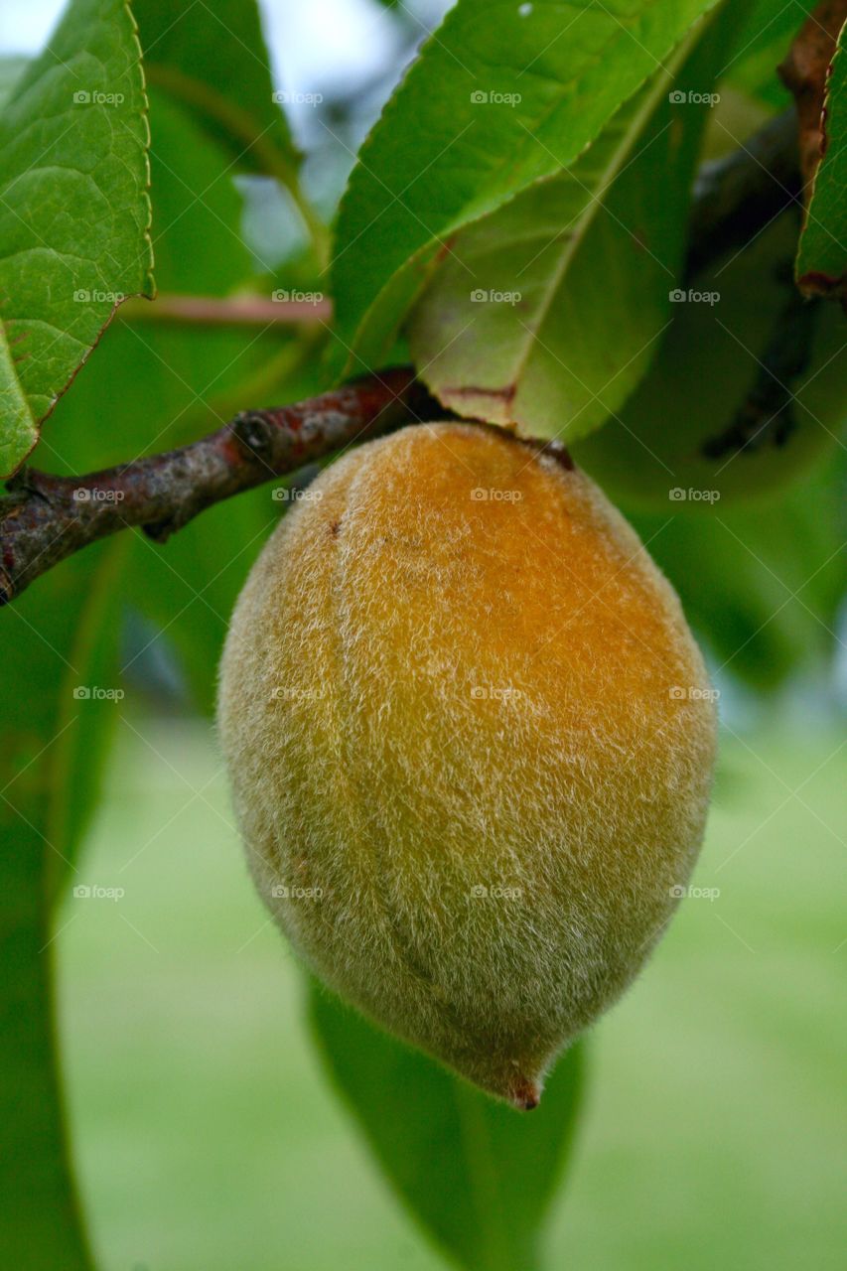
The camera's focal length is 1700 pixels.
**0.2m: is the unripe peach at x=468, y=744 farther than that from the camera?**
nope

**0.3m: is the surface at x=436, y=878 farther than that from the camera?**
nope

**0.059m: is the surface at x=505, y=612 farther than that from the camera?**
yep

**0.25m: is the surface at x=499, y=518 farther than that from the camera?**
nope

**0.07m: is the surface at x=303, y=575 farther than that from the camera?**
yep

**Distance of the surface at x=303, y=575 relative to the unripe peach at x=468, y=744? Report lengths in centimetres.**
around 1.9cm

